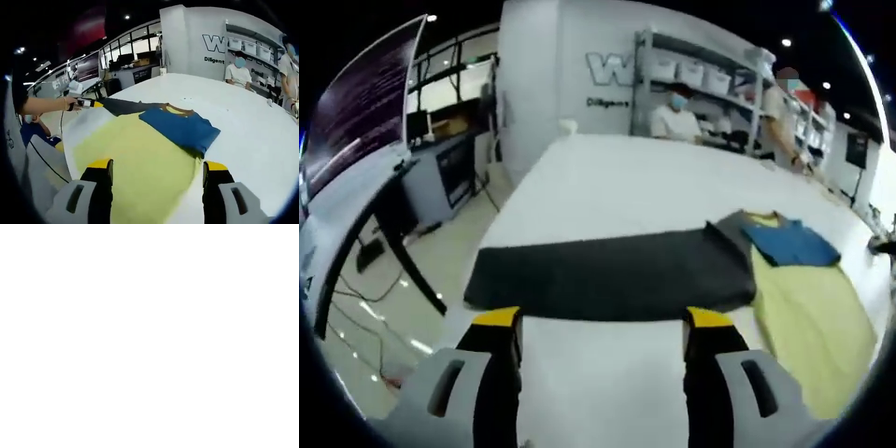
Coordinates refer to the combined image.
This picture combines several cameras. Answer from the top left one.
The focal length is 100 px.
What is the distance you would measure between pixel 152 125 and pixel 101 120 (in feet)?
0.781

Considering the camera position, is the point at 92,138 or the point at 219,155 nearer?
the point at 219,155

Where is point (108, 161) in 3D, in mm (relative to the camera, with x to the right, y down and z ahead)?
(-49, 49, 91)

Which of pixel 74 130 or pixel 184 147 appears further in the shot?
pixel 74 130

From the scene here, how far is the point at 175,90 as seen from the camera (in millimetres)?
697

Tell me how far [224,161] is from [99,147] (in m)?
0.370

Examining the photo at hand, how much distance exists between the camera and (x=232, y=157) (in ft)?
0.657

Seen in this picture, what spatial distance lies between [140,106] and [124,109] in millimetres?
77

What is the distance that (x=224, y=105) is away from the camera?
48.0cm

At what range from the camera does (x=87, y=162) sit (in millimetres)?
215

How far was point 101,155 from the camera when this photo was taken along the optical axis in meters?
0.241

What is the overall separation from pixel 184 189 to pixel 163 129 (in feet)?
0.662

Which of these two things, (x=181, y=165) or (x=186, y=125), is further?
(x=186, y=125)

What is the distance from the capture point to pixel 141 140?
28.8cm

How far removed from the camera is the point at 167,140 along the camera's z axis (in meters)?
0.283

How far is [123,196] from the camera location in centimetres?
14.8

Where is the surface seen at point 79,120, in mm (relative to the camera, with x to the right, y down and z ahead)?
(-398, 25, 413)
